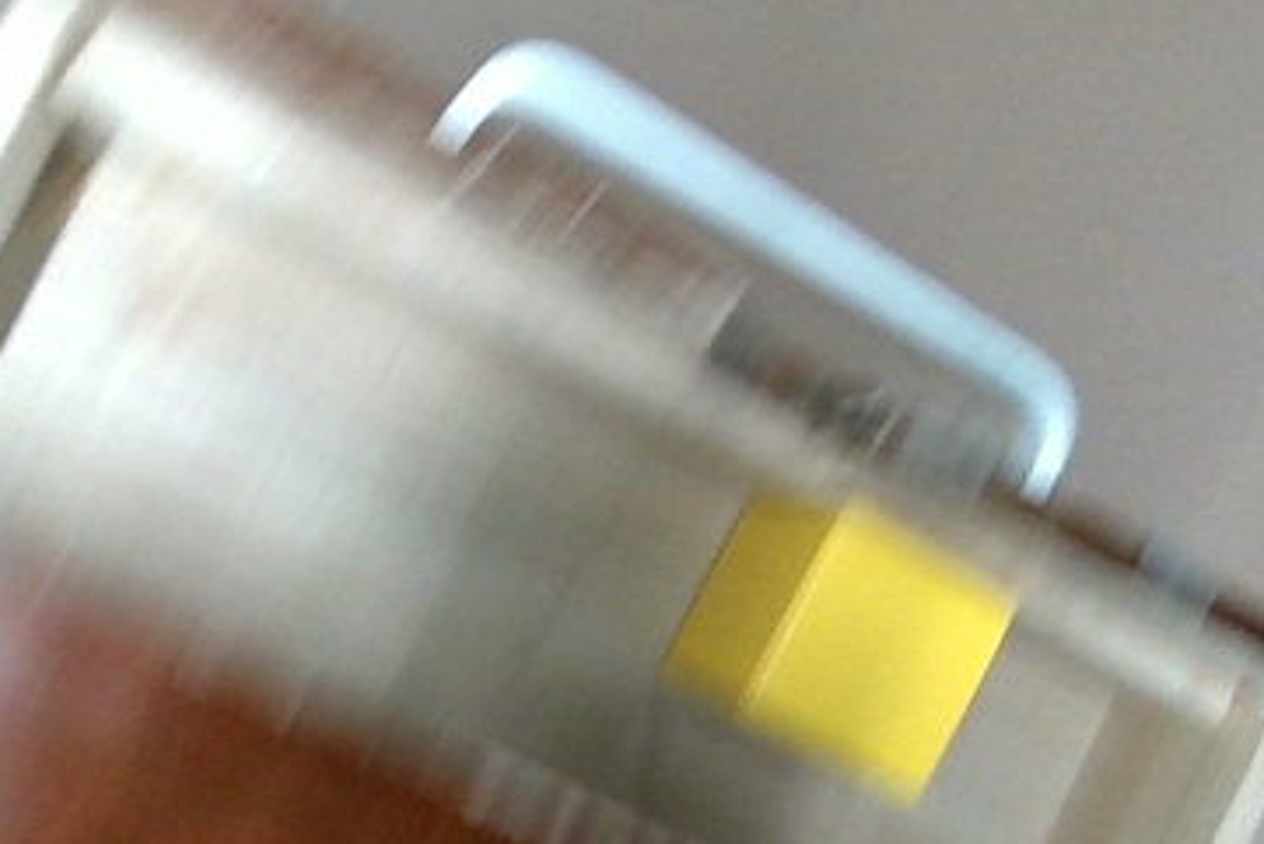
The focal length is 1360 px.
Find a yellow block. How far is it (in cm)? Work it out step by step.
Position in the image: (838, 632)
Opposite edges: (784, 744), (899, 523)
Size in pixels = √((899 - 784)² + (744 - 523)²) = 249 px
Actual size ≈ 5.5 cm
Depth = focal length × actual size / size in pixels = 1360 × 5.5 / 249 = 30.0 cm
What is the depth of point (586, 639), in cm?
34.5
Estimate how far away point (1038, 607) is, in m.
0.306
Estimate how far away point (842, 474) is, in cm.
29.5
